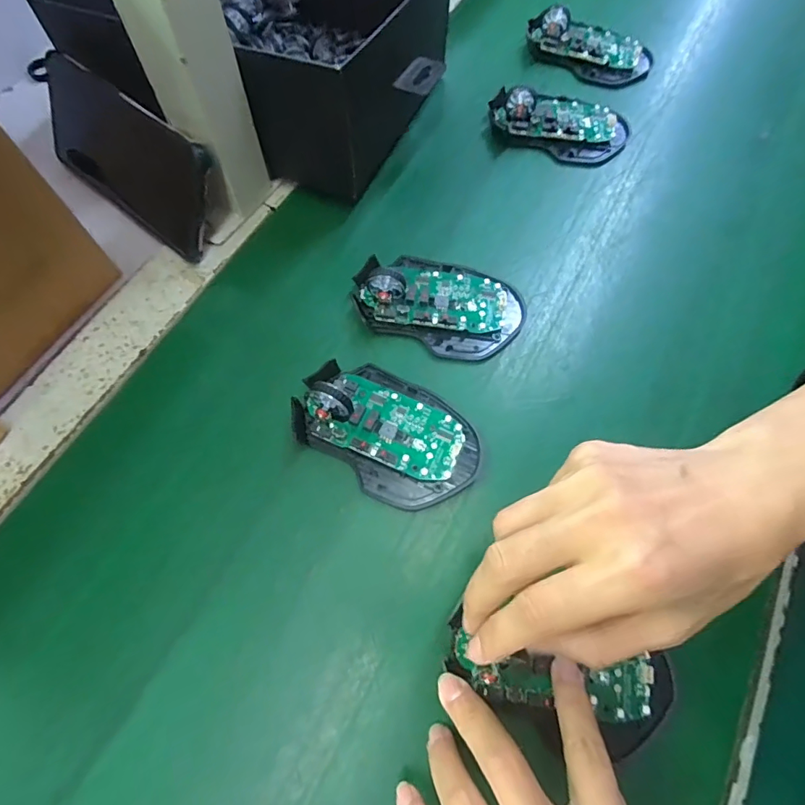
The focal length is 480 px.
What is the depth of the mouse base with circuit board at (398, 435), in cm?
29.1
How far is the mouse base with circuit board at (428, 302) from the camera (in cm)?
33.6
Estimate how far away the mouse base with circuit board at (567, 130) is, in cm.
41.1
